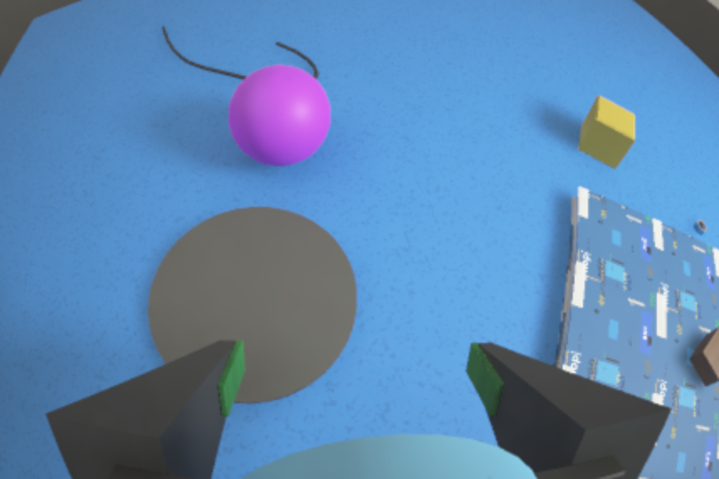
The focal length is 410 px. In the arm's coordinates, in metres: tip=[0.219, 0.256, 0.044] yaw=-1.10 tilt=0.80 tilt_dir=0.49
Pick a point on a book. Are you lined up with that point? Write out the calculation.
Book: pixel (652, 336)
Where the gripper would land if it went straight down: (349, 392)
Gap right in the picture ≈ 0.161 m
Gap up in the picture ≈ 0.012 m
Picture right, in the arm's axes = (cos(yaw), sin(yaw)) = (cos(-1.10), sin(-1.10)) = (0.454, -0.891)
Picture up, in the arm's axes = (-sin(yaw), cos(yaw)) = (0.891, 0.454)
Move = gap right × picture right + gap up × picture up = 0.161 × (0.454, -0.891) + 0.012 × (0.891, 0.454) = (0.084, -0.138) m
Goal = tip + move = (0.219, 0.256) + (0.084, -0.138) = (0.303, 0.118) m
Distance to move = √(0.084² + (-0.138)²) = 0.162 m
Lined up (within 0.02 m)? 0.162 ≥ 0.02, so no
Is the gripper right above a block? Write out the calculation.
Block: pixel (713, 357)
Where the gripper would land if it went straight down: (349, 392)
Gap right in the picture ≈ 0.194 m
Gap up in the picture ≈ -0.008 m, ignoring height (the point only appears above the landing spot because of the viewpoint)
Picture right, in the arm's axes = (cos(yaw), sin(yaw)) = (cos(-1.10), sin(-1.10)) = (0.454, -0.891)
Picture up, in the arm's axes = (-sin(yaw), cos(yaw)) = (0.891, 0.454)
Move = gap right × picture right + gap up × picture up = 0.194 × (0.454, -0.891) + (-0.008) × (0.891, 0.454) = (0.081, -0.176) m
Goal = tip + move = (0.219, 0.256) + (0.081, -0.176) = (0.300, 0.080) m
Distance to move = √(0.081² + (-0.176)²) = 0.194 m
Lined up (within 0.02 m)? 0.194 ≥ 0.02, so no
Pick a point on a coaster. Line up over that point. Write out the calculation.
Coaster: pixel (257, 298)
Where the gripper would land if it went straight down: (349, 392)
Gap right in the picture ≈ -0.043 m
Gap up in the picture ≈ 0.042 m
Picture right, in the arm's axes = (cos(yaw), sin(yaw)) = (cos(-1.10), sin(-1.10)) = (0.454, -0.891)
Picture up, in the arm's axes = (-sin(yaw), cos(yaw)) = (0.891, 0.454)
Move = gap right × picture right + gap up × picture up = -0.043 × (0.454, -0.891) + 0.042 × (0.891, 0.454) = (0.018, 0.057) m
Goal = tip + move = (0.219, 0.256) + (0.018, 0.057) = (0.237, 0.313) m
Distance to move = √(0.018² + 0.057²) = 0.060 m
Already lined up (within 0.02 m)? 0.060 ≥ 0.02, so no
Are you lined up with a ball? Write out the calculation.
Ball: pixel (279, 115)
Where the gripper would land if it went straight down: (349, 392)
Gap right in the picture ≈ -0.035 m
Gap up in the picture ≈ 0.119 m
Picture right, in the arm's axes = (cos(yaw), sin(yaw)) = (cos(-1.10), sin(-1.10)) = (0.454, -0.891)
Picture up, in the arm's axes = (-sin(yaw), cos(yaw)) = (0.891, 0.454)
Move = gap right × picture right + gap up × picture up = -0.035 × (0.454, -0.891) + 0.119 × (0.891, 0.454) = (0.090, 0.085) m
Goal = tip + move = (0.219, 0.256) + (0.090, 0.085) = (0.309, 0.341) m
Distance to move = √(0.090² + 0.085²) = 0.124 m
Lined up (within 0.02 m)? 0.124 ≥ 0.02, so no
